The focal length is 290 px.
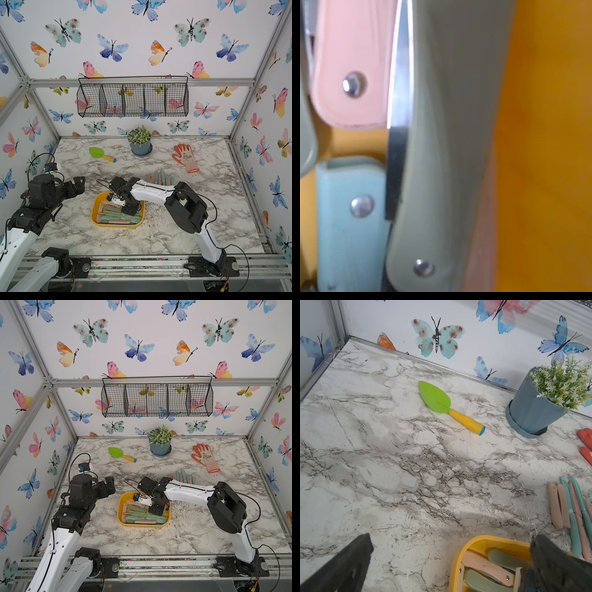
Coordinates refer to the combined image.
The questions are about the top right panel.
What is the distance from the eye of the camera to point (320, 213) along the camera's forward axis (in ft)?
0.230

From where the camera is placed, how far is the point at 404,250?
75 millimetres

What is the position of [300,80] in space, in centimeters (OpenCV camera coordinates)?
(-3.1, -1.4, 5.7)

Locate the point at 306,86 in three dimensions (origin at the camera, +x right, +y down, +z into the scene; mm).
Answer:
(-31, -13, 60)

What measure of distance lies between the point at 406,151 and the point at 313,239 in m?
0.043

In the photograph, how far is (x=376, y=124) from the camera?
0.067 meters

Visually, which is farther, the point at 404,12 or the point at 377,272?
the point at 377,272

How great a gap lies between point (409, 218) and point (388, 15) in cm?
4.4

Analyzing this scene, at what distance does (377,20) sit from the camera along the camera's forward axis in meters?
0.059

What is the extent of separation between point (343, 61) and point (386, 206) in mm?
36

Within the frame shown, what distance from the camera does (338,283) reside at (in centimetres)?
7.5

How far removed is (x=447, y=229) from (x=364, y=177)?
0.023 metres

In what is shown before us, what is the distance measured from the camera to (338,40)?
2.26 inches

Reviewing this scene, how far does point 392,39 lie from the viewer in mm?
62

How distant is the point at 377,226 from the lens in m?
0.076
